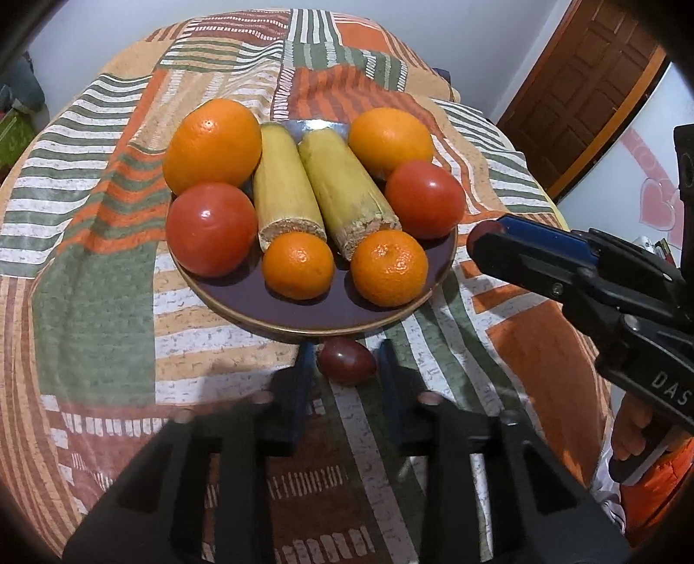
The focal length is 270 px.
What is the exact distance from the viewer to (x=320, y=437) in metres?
0.10

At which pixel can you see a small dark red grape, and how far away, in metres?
[345,360], 0.109 metres

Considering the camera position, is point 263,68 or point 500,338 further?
point 263,68

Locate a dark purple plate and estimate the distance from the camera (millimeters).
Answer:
(304,315), 121 millimeters

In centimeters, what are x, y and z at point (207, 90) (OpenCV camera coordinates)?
(-17.4, -23.3, 23.1)

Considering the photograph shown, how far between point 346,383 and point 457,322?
81 mm

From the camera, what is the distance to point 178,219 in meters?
0.10

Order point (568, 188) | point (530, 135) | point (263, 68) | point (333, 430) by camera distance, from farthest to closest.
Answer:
point (530, 135), point (568, 188), point (263, 68), point (333, 430)

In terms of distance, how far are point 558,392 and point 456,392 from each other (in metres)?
0.08

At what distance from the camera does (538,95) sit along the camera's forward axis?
47.13 inches

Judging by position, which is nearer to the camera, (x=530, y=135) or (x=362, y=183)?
(x=362, y=183)

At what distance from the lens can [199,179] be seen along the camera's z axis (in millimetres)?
115

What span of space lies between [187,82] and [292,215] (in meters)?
0.31

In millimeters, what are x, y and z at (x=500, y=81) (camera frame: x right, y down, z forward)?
(1139, -1487, 1333)

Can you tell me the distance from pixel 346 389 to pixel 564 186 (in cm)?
134.0

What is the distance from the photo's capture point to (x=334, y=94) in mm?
257

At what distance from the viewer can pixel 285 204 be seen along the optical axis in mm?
124

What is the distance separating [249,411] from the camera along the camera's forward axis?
0.07m

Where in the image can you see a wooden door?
(586, 87)

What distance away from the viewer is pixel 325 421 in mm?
108
